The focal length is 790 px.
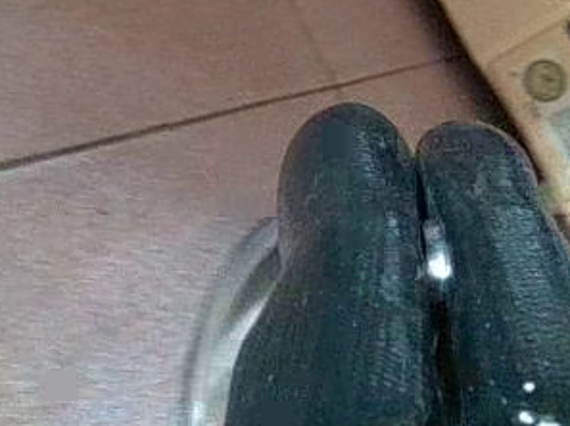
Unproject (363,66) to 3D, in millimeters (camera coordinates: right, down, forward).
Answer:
(32, -59, 309)

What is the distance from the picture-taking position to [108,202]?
7.69 inches

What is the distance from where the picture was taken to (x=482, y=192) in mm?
75

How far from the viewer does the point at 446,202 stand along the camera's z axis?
0.08 metres

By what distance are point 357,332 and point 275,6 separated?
232mm

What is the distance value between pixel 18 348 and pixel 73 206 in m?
0.04

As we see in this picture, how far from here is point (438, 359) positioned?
0.07 m

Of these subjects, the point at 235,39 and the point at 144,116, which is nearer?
the point at 144,116

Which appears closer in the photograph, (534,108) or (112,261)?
(112,261)

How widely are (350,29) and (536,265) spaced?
0.26 m

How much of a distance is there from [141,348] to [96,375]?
1.3 cm

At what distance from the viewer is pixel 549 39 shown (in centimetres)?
32.7

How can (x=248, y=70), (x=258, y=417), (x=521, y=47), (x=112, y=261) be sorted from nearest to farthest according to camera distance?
(x=258, y=417), (x=112, y=261), (x=248, y=70), (x=521, y=47)

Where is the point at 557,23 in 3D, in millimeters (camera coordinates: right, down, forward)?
(119, -82, 323)

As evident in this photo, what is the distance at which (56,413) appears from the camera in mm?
169

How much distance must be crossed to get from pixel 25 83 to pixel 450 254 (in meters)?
0.15

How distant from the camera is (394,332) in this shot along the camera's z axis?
62 mm

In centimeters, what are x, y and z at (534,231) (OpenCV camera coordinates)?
(2.2, 0.2, 6.9)

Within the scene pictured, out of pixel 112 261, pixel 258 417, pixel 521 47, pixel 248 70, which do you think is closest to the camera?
pixel 258 417

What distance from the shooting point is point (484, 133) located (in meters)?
0.09

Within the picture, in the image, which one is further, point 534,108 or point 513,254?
point 534,108

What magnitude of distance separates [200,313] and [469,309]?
5.70 inches

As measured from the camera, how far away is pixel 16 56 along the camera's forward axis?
0.623 feet
